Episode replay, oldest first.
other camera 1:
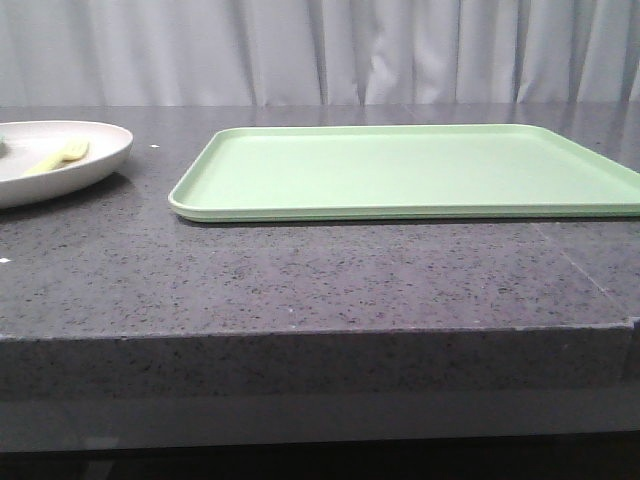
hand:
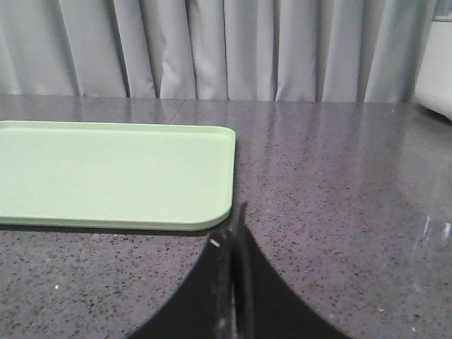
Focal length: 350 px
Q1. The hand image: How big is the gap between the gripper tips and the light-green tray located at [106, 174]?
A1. 30.2 cm.

